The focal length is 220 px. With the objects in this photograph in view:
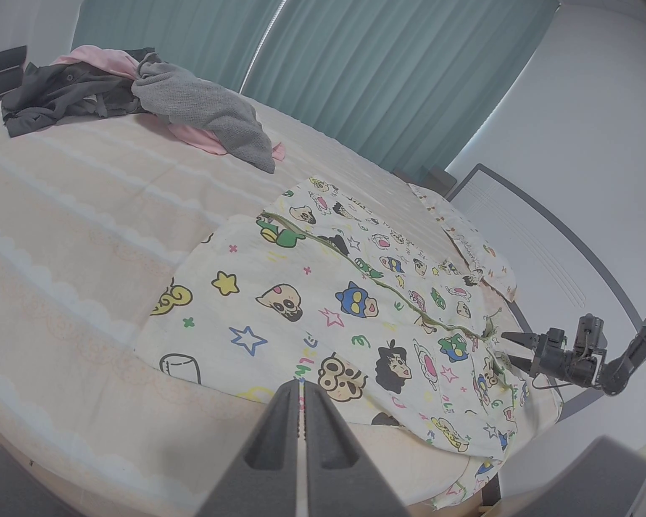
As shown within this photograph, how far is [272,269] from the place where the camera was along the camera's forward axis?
0.200m

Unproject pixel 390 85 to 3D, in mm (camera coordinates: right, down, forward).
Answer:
(480, -1172, 1242)

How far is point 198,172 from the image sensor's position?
26.6cm

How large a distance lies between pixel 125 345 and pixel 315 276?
0.575ft

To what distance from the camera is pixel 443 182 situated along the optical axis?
1.515m

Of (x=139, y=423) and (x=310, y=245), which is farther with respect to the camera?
(x=310, y=245)

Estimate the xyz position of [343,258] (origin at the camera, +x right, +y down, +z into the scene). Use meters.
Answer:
(0.023, 0.000, 0.246)

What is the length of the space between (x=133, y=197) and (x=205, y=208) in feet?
0.263

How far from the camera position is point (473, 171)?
1.334m

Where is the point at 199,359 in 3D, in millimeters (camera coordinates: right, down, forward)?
(-78, 64, 116)

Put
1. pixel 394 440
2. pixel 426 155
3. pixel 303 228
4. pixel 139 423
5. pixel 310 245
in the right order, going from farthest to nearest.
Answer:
pixel 426 155
pixel 303 228
pixel 310 245
pixel 394 440
pixel 139 423

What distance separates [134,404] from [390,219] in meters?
0.581

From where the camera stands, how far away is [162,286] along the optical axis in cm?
13.5

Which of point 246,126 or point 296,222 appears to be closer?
point 296,222

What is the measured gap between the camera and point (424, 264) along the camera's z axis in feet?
1.467

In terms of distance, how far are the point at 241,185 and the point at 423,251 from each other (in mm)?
417

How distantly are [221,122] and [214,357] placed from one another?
1.175ft

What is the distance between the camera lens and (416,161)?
1651 mm

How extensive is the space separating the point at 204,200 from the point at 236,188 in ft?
0.212

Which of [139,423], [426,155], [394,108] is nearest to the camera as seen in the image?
[139,423]

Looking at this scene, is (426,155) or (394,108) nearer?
(394,108)

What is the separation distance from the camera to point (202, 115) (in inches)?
11.07

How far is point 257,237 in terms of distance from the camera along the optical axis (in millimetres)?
196
